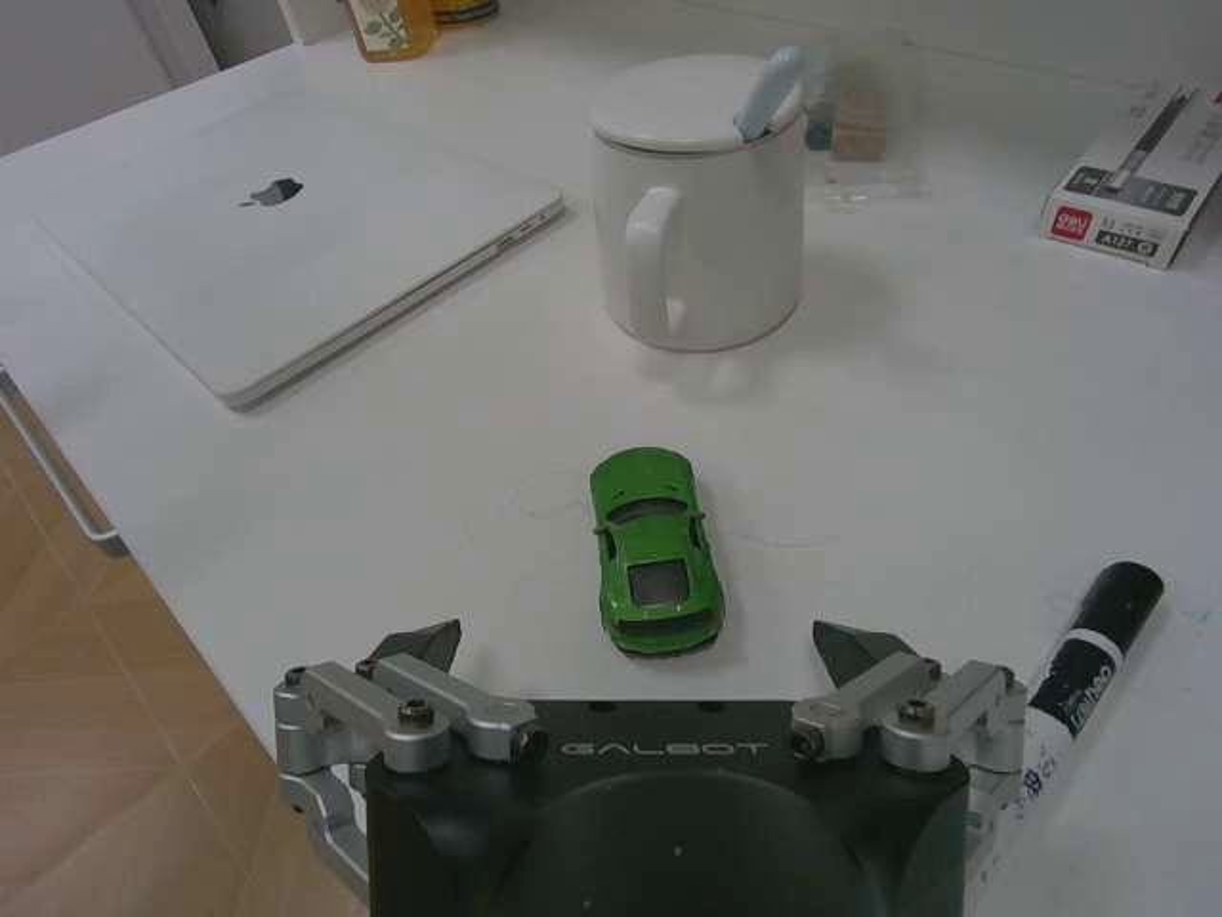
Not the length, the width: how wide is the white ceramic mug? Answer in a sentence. The true width of the white ceramic mug is 8.5 cm.
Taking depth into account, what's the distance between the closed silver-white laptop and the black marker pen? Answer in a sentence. The estimated distance from the black marker pen to the closed silver-white laptop is 41.2 cm.
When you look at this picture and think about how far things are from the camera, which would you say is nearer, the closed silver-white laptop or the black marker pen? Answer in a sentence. Measured from the camera, the closer of the closed silver-white laptop and the black marker pen is the black marker pen.
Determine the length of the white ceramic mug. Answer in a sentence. The actual length of the white ceramic mug is close to 12.1 cm.
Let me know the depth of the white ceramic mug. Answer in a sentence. The white ceramic mug appears at a camera distance of 27.5 cm.
